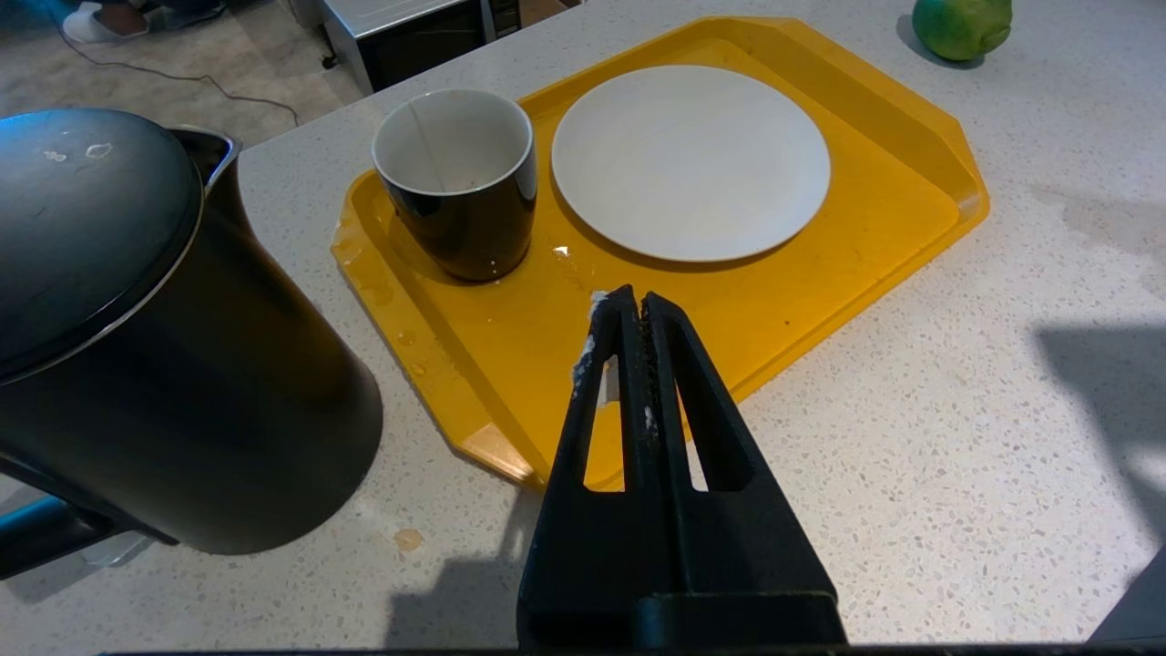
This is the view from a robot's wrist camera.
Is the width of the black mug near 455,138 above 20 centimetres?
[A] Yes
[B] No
[B]
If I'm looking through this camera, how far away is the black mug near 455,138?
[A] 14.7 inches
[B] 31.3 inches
[A]
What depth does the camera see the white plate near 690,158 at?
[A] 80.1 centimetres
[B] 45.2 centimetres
[B]
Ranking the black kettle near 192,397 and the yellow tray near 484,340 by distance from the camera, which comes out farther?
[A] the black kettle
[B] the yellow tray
[B]
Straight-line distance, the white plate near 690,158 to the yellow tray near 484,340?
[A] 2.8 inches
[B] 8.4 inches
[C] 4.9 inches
[B]
